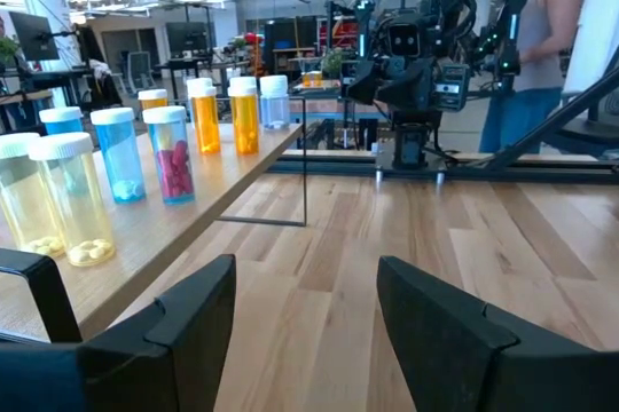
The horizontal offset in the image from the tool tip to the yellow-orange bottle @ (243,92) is 5 centimeters to the left.
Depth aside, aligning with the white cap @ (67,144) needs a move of 11 centimeters to the left and 3 centimeters up.
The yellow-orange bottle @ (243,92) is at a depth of 35 centimeters.
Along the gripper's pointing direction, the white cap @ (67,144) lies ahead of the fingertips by 7 centimeters.
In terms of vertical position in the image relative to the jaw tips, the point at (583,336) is further down.
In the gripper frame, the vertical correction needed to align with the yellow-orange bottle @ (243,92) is 4 centimeters up.
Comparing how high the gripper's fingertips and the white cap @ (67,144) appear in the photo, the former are lower.
